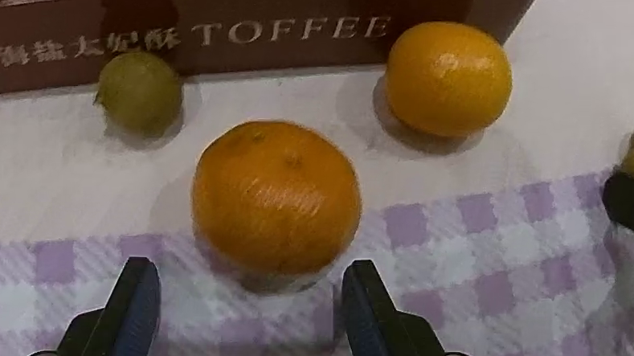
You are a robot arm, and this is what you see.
Q1. Suppose someone mistakenly exchanged the positions of the green-brown fruit at (140, 92) and the larger orange at (274, 194). Would the larger orange at (274, 194) end up on the left or right of the green-brown fruit at (140, 92) from this camera's view?
A1. left

Q2. Pulling a string tight with the larger orange at (274, 194) as the anchor and the green-brown fruit at (140, 92) as the far end, which way does it stretch in the image, left or right?
A2. left

Q3. If a waterline drawn on the image rose steadily from its bottom edge, which of the larger orange at (274, 194) or the green-brown fruit at (140, 92) would it reach last?
A3. the green-brown fruit

